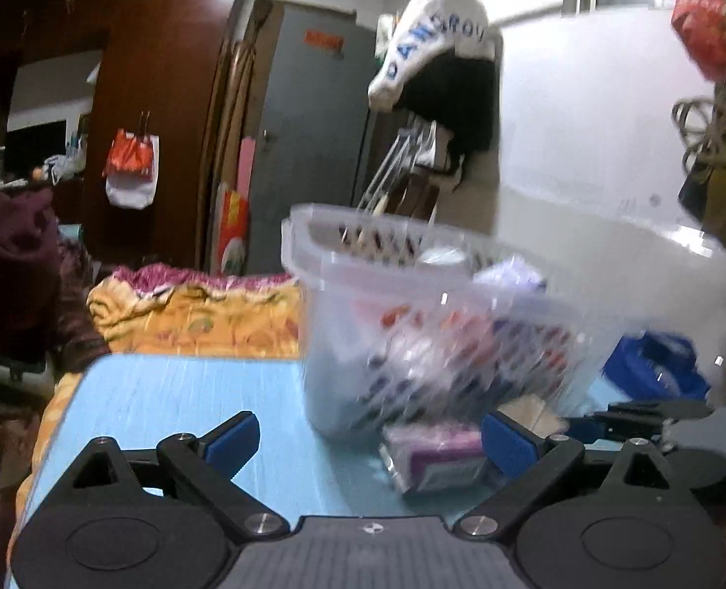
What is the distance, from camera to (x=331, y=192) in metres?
2.603

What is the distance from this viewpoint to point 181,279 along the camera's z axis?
1023 mm

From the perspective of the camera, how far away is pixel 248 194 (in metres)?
2.393

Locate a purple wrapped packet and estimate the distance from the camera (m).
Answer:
(436,450), 0.193 m

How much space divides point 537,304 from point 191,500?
0.635ft

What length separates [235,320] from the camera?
0.849m

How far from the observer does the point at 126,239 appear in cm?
190.1

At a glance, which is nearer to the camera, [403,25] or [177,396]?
[177,396]

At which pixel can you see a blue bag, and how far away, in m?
[654,367], 0.582 m

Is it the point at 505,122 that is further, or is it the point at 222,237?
the point at 222,237

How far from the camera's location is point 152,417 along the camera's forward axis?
0.213m

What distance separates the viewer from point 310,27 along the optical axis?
203.7 centimetres

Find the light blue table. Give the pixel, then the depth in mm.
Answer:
(184,401), 237 mm

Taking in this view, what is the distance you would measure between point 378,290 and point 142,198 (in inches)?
85.18

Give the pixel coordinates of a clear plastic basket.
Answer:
[419, 260]

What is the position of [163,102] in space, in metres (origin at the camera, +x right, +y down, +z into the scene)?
(-1.162, -1.161, 1.700)

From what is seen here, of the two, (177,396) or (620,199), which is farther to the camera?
(620,199)

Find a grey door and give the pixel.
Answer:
(311, 132)

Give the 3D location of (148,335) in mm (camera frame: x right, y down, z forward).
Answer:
(-493, 83, 731)

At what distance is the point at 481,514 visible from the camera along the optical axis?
0.056 meters

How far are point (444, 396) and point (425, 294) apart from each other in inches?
3.41

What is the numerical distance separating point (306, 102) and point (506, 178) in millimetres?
1706
